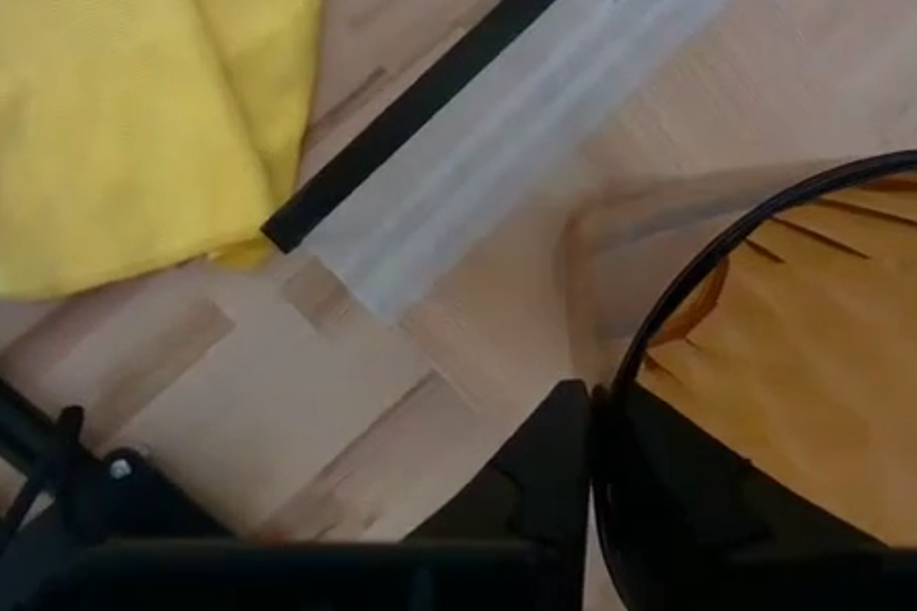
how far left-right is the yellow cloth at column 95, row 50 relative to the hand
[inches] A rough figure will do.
left 9 inches

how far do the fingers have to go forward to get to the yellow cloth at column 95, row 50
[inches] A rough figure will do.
around 10 inches

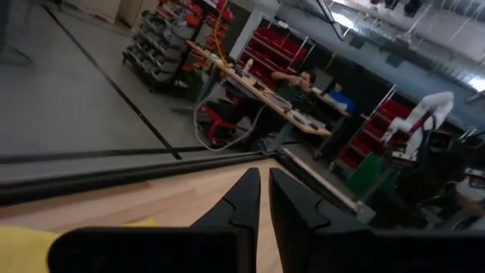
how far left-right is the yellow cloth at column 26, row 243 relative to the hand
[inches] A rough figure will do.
left 8 inches

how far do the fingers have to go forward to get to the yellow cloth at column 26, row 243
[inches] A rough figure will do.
around 3 inches

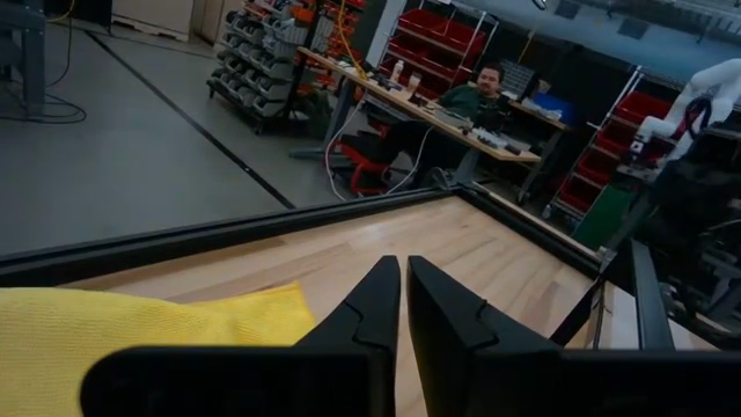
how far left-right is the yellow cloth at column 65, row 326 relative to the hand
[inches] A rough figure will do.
left 7 inches

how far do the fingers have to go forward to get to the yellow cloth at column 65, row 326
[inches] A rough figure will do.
around 3 inches

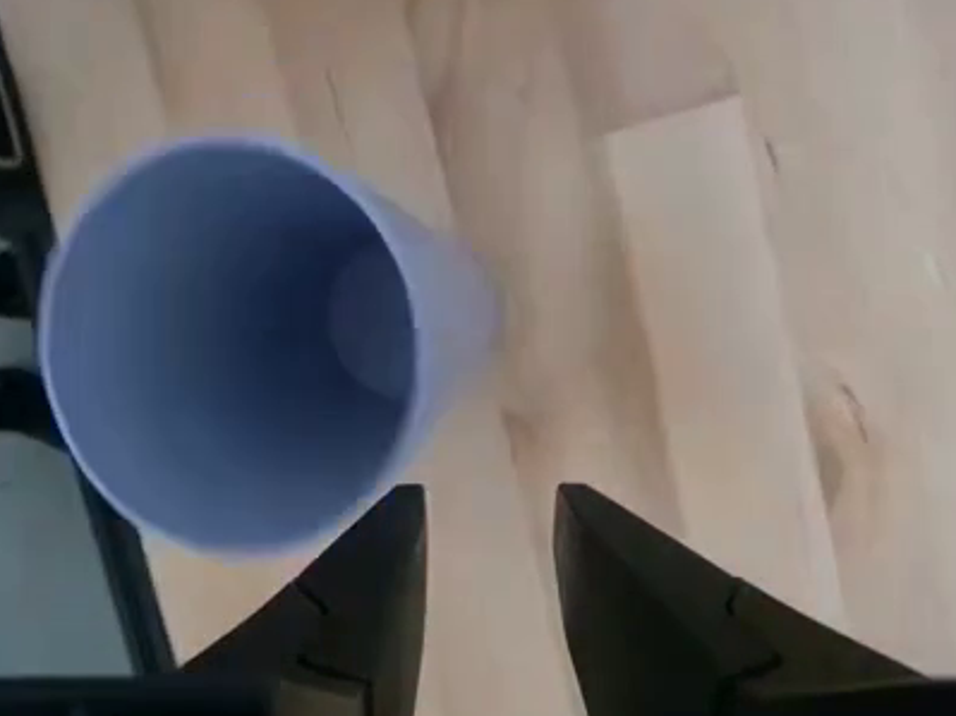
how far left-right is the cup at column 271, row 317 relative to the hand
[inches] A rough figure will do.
left 2 inches

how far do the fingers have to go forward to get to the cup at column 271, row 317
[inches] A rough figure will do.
around 4 inches

